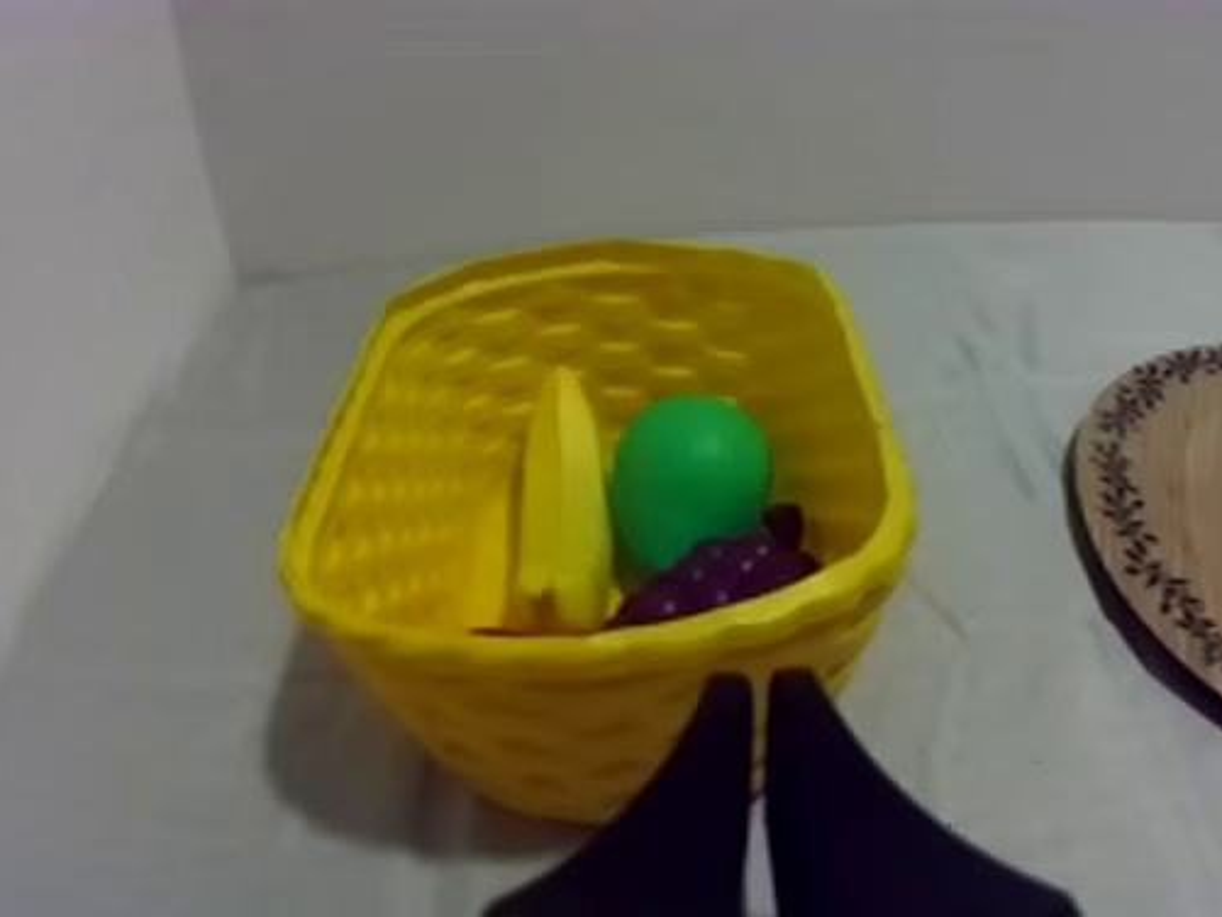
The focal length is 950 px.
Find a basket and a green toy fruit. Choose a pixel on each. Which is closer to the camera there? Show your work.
Basket: pixel (545, 715), depth ~ 23.5 cm
Green toy fruit: pixel (693, 454), depth ~ 35.7 cm
Depths: 23.5 < 35.7
Closer to the camera: basket
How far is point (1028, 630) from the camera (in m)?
0.355
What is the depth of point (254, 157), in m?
0.601
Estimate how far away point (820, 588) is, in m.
0.240
